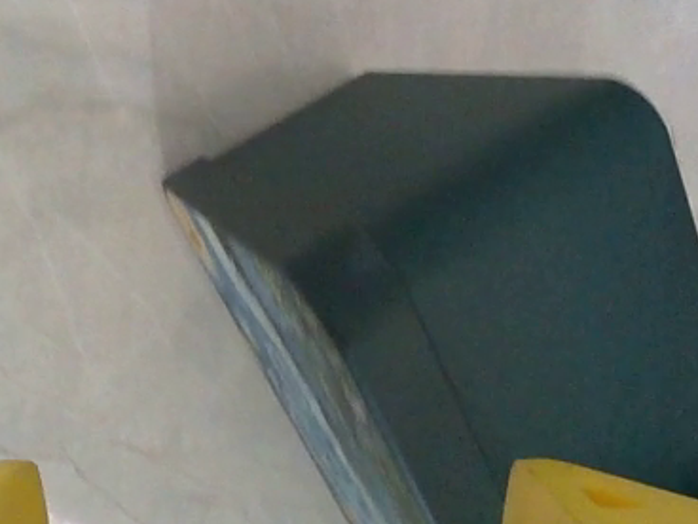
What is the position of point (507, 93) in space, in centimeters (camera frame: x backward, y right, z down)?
(-16.0, 3.3, -3.6)

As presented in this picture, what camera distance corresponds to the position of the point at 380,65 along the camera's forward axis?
0.250m

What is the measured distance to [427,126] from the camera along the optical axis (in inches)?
6.39

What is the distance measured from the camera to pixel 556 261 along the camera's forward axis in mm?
138

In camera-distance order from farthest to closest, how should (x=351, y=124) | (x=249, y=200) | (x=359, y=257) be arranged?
(x=351, y=124) → (x=249, y=200) → (x=359, y=257)

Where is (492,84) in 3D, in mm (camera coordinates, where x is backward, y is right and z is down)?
(-171, 32, -40)

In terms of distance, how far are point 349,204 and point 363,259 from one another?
0.65 inches

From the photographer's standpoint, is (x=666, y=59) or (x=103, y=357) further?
(x=666, y=59)

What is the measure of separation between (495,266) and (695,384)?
0.058m

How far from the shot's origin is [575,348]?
0.144 meters

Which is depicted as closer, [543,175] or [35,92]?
[543,175]

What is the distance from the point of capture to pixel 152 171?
0.229 metres

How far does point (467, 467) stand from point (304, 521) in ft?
0.540

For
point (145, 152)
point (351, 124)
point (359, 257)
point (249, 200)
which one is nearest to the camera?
point (359, 257)

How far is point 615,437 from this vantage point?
0.154 metres

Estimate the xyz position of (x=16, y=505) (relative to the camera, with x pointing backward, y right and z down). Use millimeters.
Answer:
(-81, -37, 27)

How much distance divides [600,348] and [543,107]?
0.047 m

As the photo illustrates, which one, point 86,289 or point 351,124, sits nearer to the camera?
point 351,124

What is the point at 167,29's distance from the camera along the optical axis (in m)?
0.219

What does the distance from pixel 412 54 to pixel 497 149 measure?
5.01 inches

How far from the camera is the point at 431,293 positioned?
128 millimetres

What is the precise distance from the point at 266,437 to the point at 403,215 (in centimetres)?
16.1

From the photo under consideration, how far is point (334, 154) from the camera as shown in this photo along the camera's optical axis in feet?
0.564
